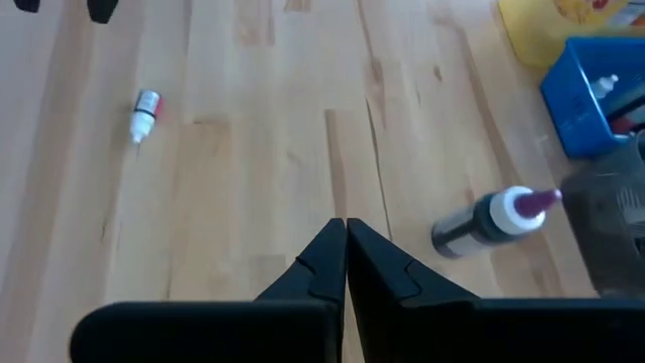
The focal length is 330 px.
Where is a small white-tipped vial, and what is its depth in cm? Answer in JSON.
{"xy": [148, 101], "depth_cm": 28.3}
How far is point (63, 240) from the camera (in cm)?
24.9
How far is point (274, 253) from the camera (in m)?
0.264
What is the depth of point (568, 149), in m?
0.319
